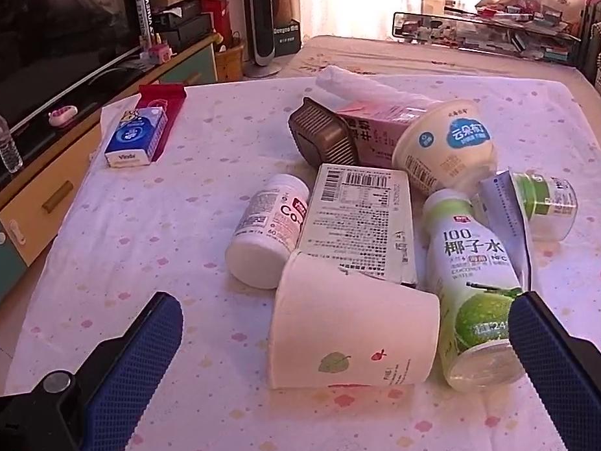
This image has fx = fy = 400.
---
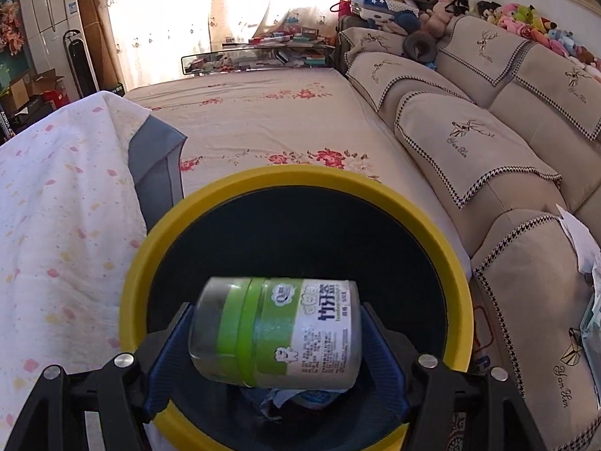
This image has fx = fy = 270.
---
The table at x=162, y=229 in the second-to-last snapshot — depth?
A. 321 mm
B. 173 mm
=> A. 321 mm
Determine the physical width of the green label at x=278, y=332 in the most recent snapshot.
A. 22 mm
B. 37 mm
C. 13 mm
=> B. 37 mm
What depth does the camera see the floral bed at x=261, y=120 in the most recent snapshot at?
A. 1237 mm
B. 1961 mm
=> A. 1237 mm
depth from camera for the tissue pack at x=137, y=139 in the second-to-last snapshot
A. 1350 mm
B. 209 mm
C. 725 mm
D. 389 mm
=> D. 389 mm
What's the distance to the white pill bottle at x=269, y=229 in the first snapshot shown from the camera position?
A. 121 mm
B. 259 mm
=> B. 259 mm
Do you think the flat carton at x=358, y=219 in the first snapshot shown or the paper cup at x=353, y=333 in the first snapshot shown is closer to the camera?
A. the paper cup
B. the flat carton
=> A. the paper cup
